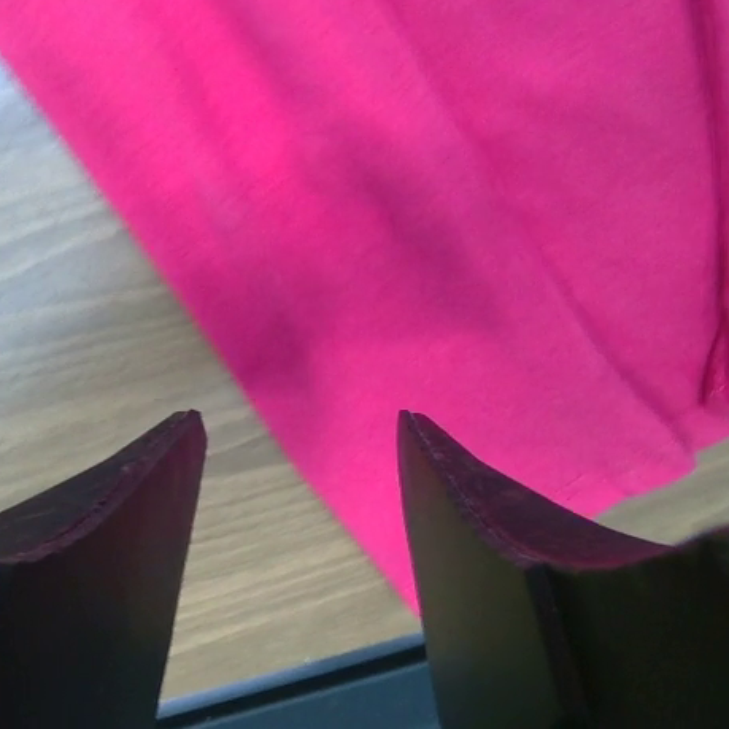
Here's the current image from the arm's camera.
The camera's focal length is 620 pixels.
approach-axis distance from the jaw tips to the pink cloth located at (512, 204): 6.0 cm.
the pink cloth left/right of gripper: Right.
